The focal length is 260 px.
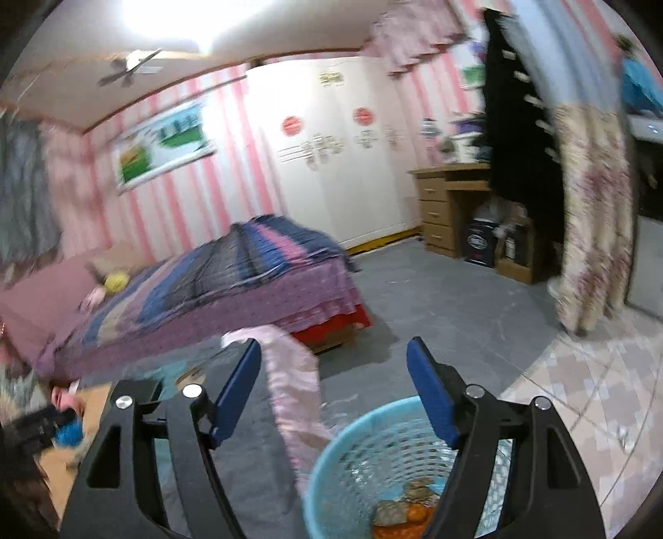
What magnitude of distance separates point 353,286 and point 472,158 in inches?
57.23

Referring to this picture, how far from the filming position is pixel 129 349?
0.844 meters

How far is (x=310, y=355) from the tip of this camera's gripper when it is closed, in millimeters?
563

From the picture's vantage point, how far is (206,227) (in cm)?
263.4

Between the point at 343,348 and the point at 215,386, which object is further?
the point at 343,348

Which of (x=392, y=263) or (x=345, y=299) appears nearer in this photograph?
(x=345, y=299)

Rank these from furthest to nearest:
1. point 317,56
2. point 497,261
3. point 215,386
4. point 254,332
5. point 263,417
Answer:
point 317,56
point 497,261
point 254,332
point 263,417
point 215,386

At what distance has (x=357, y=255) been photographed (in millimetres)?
2576

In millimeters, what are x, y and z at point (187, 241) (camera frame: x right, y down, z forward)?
(-1667, -357, 2590)

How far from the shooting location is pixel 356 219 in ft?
8.202

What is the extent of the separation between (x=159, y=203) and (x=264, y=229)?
4.975ft

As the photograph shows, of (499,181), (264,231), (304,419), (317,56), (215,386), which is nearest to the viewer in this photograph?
(215,386)

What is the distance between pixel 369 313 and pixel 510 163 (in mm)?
1143

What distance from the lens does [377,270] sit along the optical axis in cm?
208.5

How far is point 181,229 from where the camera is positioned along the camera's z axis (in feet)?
8.328

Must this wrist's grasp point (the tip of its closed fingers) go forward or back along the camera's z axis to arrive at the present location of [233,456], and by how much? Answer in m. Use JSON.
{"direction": "forward", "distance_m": 0.123}

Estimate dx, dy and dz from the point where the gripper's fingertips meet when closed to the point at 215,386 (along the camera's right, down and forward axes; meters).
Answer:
(-0.044, 0.005, -0.049)

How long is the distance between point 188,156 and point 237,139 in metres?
0.590

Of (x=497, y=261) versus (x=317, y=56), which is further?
(x=317, y=56)

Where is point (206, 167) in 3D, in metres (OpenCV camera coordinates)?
(-1.405, -1.177, 2.453)

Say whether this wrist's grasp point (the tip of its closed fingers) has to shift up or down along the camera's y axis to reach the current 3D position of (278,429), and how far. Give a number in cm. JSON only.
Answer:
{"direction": "down", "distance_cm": 18.2}

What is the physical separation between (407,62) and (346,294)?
2451mm

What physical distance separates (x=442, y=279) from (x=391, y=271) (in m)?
0.446

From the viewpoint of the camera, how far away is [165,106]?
2.046 m

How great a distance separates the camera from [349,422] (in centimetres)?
80.0

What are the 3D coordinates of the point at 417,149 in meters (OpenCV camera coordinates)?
(0.952, -1.371, 2.503)

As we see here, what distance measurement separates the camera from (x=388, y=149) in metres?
2.412
